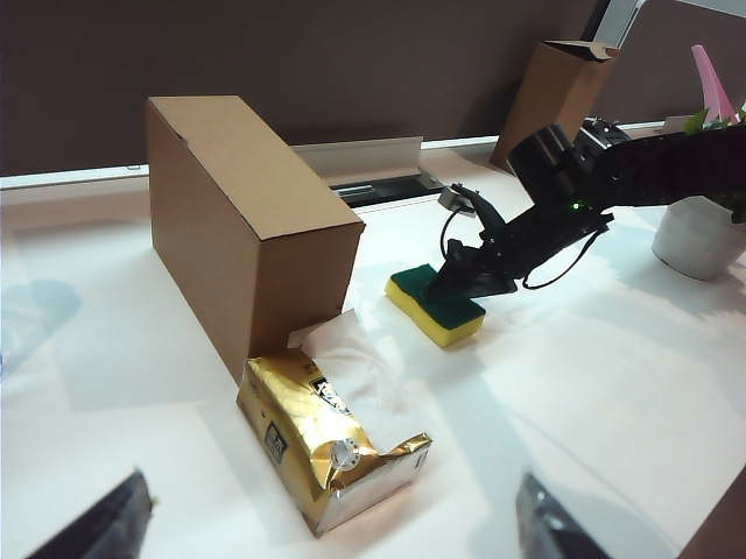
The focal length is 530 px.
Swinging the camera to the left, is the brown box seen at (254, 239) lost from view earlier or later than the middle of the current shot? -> later
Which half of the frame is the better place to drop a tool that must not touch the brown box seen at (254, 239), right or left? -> right
